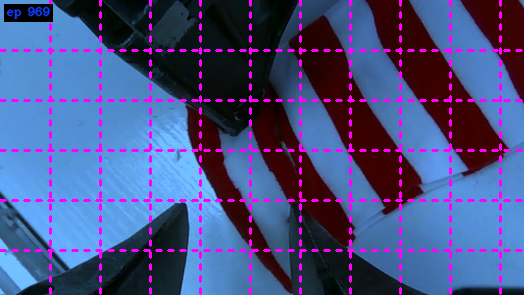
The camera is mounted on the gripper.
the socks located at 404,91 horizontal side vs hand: Right
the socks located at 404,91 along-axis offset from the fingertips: 1.6 in
